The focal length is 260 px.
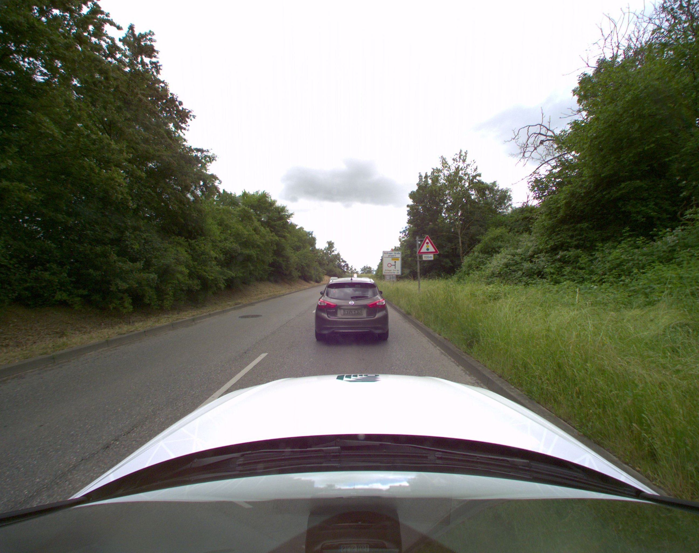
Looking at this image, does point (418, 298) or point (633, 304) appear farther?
point (418, 298)

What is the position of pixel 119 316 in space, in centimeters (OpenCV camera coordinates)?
(-734, 128, 817)

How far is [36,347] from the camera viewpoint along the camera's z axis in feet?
17.2

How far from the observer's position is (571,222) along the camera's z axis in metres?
12.8

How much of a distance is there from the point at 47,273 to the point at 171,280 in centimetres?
345

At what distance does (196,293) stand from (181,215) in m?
3.42

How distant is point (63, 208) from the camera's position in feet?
21.3

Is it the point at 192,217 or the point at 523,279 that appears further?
the point at 523,279

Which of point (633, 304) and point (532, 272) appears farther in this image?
point (532, 272)

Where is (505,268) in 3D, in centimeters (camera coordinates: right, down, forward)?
(834, -34, 1442)

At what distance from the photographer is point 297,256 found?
33.5m

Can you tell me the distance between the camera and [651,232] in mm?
10545

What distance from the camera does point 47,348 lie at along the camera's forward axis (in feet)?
16.9

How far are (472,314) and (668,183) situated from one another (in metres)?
12.1

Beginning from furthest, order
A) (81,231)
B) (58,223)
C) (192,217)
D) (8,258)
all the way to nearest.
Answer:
1. (192,217)
2. (81,231)
3. (58,223)
4. (8,258)

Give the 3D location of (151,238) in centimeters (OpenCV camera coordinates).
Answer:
(-748, -134, 966)

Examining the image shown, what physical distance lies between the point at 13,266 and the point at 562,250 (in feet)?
60.0

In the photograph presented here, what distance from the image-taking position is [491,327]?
476 centimetres

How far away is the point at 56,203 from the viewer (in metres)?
6.36

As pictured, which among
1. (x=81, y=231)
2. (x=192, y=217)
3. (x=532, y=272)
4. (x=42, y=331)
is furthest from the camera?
(x=532, y=272)

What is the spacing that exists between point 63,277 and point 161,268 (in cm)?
261

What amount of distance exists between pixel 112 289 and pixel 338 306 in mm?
7061

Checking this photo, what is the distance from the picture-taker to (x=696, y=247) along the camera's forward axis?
7389 millimetres
